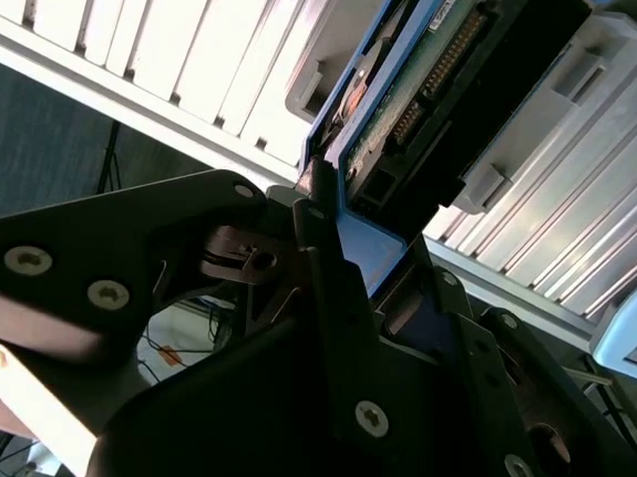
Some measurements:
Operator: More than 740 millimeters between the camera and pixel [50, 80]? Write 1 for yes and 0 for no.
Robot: 0
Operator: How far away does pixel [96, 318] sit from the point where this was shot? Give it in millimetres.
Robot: 65 millimeters
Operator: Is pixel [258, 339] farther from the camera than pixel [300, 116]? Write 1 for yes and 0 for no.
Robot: 0
